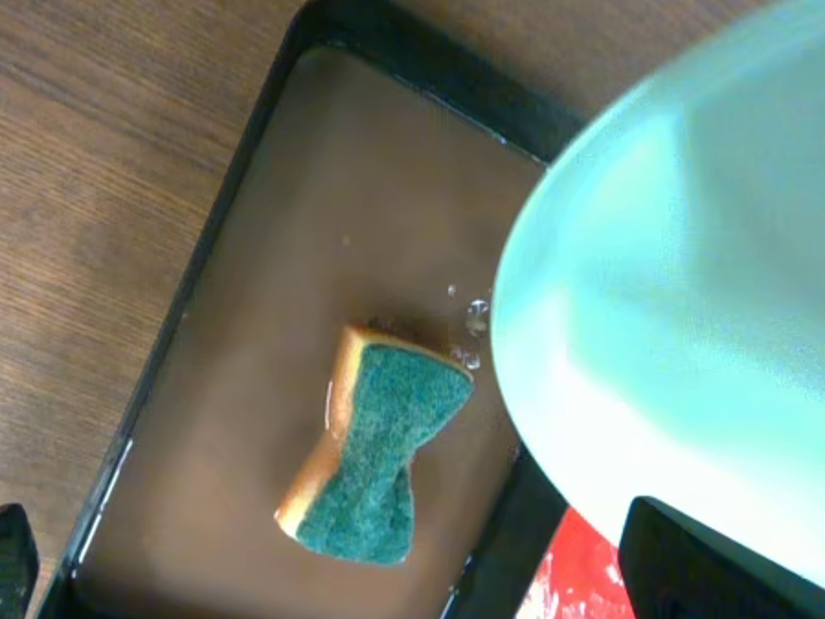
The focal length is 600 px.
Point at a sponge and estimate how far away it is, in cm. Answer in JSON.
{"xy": [401, 388], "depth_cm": 23.6}
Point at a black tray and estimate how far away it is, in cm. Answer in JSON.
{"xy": [350, 21], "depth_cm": 22.6}
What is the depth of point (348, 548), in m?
0.239
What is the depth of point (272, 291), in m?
0.251
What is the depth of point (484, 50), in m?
0.261
